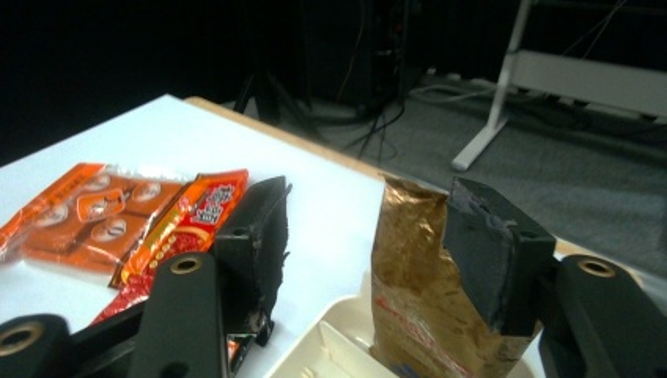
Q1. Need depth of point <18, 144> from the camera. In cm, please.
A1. About 102.0cm.

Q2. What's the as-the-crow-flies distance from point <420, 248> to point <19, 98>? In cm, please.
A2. About 129.6cm.

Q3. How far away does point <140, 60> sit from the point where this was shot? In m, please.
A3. About 1.264m.

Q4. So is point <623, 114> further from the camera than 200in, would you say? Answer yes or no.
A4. No.

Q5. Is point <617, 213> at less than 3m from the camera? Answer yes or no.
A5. Yes.

